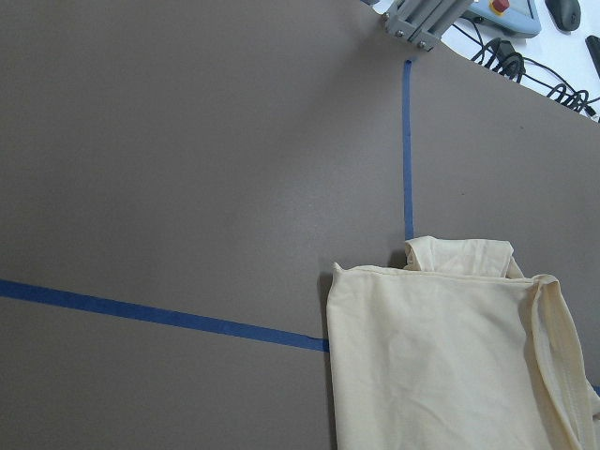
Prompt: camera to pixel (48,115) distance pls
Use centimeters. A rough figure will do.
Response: 32 cm.

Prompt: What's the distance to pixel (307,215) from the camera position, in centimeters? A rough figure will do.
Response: 38 cm.

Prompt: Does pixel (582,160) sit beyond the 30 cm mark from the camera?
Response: Yep.

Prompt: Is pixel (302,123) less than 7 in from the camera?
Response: Nope.

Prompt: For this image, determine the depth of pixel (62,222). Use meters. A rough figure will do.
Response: 0.29 m.

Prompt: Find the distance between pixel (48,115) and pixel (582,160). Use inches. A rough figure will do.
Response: 25 in.

